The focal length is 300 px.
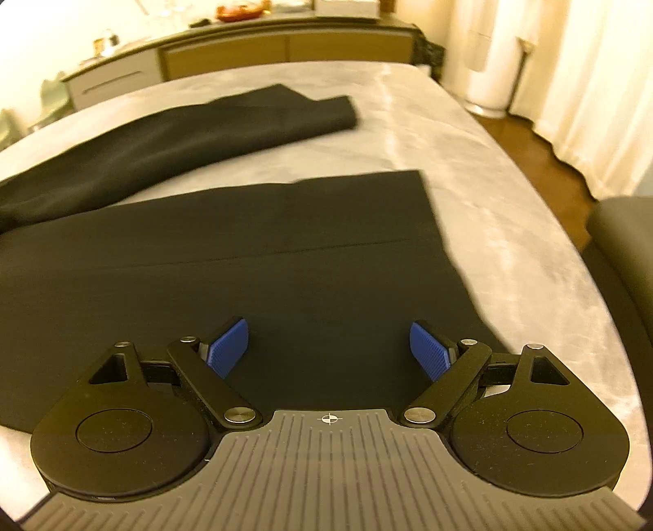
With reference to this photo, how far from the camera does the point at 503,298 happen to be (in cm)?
16.7

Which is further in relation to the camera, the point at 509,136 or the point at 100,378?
the point at 509,136

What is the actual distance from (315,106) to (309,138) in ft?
0.18

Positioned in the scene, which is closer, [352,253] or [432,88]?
[352,253]

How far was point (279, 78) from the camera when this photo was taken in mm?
380

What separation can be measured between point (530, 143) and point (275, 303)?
1.53m

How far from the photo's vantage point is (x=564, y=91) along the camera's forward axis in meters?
0.89

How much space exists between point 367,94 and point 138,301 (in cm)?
34.2

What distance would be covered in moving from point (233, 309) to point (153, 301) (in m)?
0.05

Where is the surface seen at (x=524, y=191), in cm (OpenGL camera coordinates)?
(17.5, 6.5, -23.5)

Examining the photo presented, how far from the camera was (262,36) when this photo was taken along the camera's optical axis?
970 millimetres

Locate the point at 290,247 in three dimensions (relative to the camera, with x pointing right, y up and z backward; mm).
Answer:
(-26, 9, -185)

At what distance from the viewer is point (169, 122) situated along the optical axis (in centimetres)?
25.3

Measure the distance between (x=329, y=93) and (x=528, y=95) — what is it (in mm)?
1406

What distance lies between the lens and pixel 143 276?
0.17 meters

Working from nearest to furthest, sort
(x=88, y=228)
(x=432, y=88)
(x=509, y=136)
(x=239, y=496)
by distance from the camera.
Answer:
(x=239, y=496), (x=88, y=228), (x=432, y=88), (x=509, y=136)

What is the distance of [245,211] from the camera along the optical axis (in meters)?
0.20

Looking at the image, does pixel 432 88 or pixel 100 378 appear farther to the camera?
pixel 432 88

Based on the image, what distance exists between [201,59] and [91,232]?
1225 mm

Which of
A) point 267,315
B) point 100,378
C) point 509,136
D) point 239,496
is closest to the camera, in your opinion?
point 239,496

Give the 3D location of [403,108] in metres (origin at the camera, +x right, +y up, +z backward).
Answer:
(0.083, 0.181, -0.321)

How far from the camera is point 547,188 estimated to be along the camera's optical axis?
959 millimetres

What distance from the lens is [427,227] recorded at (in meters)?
0.20
